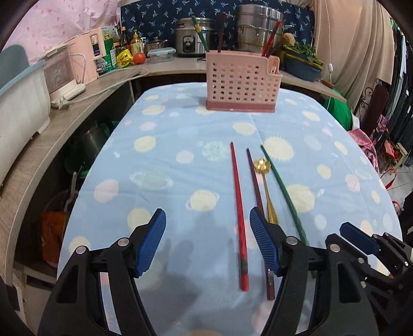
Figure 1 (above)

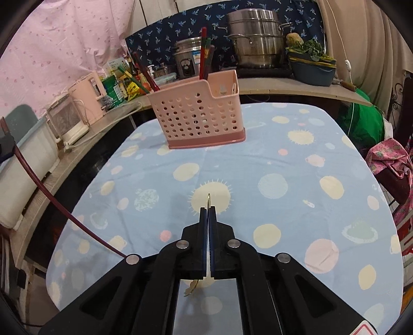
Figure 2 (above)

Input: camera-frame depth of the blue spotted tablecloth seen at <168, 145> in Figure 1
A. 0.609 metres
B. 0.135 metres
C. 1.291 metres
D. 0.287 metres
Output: D
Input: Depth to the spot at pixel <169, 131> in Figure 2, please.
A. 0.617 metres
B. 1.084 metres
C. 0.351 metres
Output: C
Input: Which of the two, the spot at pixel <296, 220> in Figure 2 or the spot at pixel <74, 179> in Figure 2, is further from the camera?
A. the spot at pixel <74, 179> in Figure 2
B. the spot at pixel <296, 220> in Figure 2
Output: A
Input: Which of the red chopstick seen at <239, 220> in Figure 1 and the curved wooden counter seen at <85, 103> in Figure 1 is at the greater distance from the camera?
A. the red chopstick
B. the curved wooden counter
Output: B
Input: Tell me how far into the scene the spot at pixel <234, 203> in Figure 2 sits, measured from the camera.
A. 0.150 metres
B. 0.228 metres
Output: B
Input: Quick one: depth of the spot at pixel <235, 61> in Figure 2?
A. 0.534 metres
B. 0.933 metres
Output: B
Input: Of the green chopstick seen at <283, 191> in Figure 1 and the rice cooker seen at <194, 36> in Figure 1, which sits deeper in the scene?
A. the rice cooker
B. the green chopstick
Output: A
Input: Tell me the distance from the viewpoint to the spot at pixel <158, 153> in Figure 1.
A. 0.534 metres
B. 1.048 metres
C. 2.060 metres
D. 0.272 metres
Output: D
